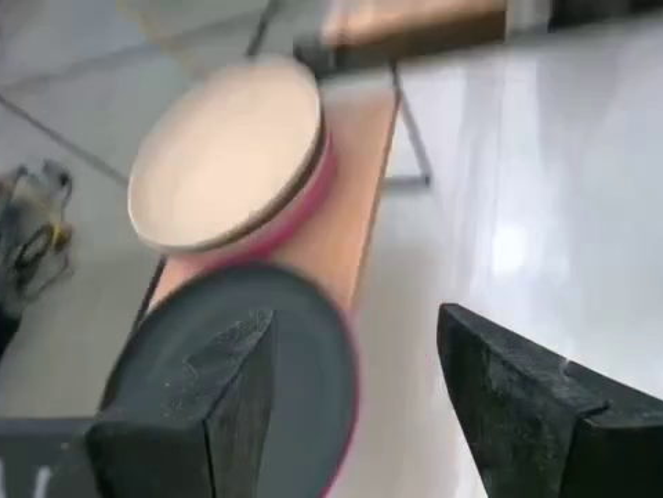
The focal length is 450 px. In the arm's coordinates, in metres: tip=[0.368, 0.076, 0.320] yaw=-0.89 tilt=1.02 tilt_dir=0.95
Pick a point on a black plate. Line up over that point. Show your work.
Black plate: at (316, 361)
Going straight down, the gripper lands at: (493, 494)
Gap right in the picture ~ -0.085 m
Gap up in the picture ~ 0.067 m
Picture right, in the arm's axes = (cos(yaw), sin(yaw)) = (cos(-0.89), sin(-0.89)) = (0.629, -0.777)
Picture up, in the arm's axes = (-sin(yaw), cos(yaw)) = (0.777, 0.629)
Move = gap right * picture right + gap up * picture up = -0.085 * (0.629, -0.777) + 0.067 * (0.777, 0.629) = (-0.001, 0.108) m
New position = tip + move = (0.368, 0.076) + (-0.001, 0.108) = (0.367, 0.184) m
Length of the move = sqrt((-0.001)**2 + 0.108**2) = 0.108 m
Lined up to begin with (within 0.02 m)? 0.108 >= 0.02, so no
